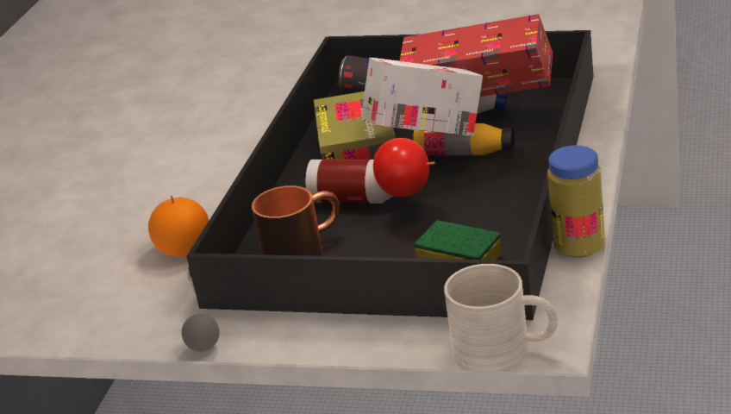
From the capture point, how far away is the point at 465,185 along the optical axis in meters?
1.79

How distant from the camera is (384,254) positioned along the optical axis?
5.515 feet

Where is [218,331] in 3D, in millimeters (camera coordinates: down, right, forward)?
(141, -166, 1557)

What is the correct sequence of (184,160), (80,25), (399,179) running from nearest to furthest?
(399,179)
(184,160)
(80,25)

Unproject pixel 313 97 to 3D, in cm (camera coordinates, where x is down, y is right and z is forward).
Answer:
(-16.0, -7.6, 202.0)

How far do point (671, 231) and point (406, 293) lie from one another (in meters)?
1.69

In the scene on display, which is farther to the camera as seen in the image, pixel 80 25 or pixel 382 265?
pixel 80 25

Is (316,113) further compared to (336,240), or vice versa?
(316,113)

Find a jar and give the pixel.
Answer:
(576, 201)

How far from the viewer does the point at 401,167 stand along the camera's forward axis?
168.4 centimetres

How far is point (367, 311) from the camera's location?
1581mm

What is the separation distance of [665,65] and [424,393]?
91.3 cm

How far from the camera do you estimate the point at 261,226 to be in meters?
1.66

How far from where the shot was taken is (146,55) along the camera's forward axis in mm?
2318

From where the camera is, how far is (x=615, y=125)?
1883 mm

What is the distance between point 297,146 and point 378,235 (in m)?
0.29

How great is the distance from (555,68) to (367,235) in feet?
1.53

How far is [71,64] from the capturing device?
7.649ft

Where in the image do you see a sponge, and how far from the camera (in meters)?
[458, 242], 1.617 meters
